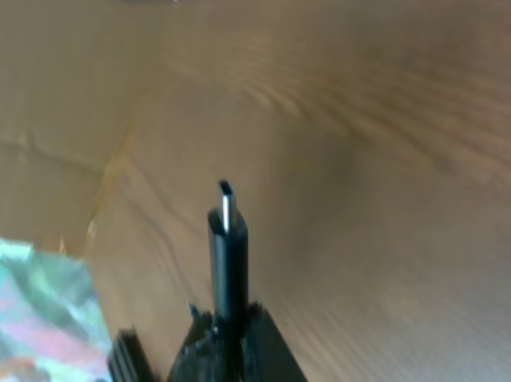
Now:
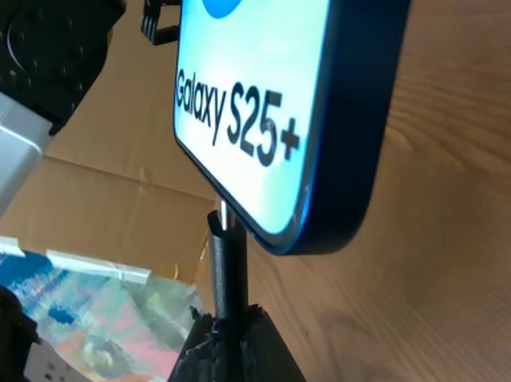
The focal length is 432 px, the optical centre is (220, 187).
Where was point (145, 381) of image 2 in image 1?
[28, 363]
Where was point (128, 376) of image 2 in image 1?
[8, 359]
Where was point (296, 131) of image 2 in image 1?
moved
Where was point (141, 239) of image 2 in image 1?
[22, 211]
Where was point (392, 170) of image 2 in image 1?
[282, 136]
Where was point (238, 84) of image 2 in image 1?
moved
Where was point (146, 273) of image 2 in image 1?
[28, 247]
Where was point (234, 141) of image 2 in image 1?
moved
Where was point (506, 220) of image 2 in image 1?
[384, 182]
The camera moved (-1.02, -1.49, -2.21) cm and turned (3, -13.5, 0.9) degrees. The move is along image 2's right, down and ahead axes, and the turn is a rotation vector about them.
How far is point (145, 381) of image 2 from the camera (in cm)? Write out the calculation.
In image 1: (28, 363)
Lens distortion: small
Without the rotation = (28, 363) rotated by (-3, 13.5, -0.9) degrees = (140, 378)
Disparity in x = 140 - 145 = -5 px, too small to triangulate
Estimated depth ≈ 107.3 cm
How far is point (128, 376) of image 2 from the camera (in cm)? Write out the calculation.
In image 1: (8, 359)
Lens distortion: small
Without the rotation = (8, 359) rotated by (-3, 13.5, -0.9) degrees = (123, 373)
Disparity in x = 123 - 128 = -5 px, too small to triangulate
Estimated depth ≈ 105.7 cm
